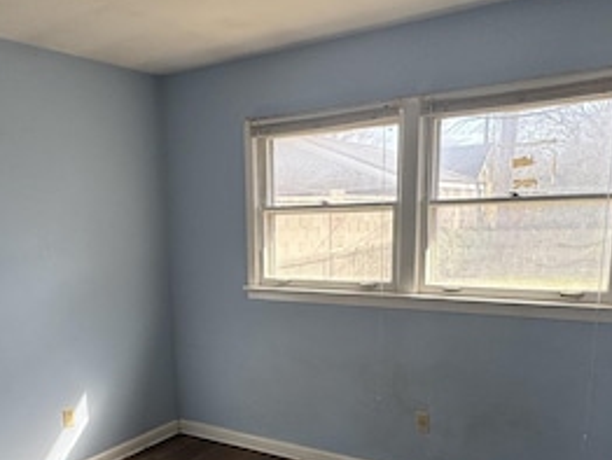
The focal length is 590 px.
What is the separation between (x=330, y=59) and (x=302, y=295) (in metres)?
1.26

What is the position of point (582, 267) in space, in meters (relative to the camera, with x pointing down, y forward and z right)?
(0.21, 2.79, 1.18)

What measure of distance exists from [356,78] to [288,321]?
136 cm

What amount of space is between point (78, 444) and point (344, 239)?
1.93 meters

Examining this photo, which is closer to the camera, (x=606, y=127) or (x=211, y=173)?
(x=606, y=127)

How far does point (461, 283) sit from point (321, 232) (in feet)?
2.72

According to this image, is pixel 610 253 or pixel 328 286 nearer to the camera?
pixel 610 253

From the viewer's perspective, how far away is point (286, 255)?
11.7ft

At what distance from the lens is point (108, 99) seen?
3440mm

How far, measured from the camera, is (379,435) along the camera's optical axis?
3199mm

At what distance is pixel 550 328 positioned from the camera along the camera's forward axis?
281 centimetres

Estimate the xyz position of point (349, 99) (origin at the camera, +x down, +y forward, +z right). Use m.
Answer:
(-0.63, 3.29, 0.18)

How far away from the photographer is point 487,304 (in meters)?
2.93

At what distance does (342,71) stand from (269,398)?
74.7 inches

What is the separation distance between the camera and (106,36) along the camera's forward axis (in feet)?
9.71

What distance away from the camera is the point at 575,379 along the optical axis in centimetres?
276

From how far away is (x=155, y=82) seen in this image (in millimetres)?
3792

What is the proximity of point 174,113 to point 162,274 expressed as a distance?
1.01 metres

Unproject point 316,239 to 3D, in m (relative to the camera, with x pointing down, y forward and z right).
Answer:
(0.09, 3.46, 0.03)

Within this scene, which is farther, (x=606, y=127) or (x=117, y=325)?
(x=117, y=325)

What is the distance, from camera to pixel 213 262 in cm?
372
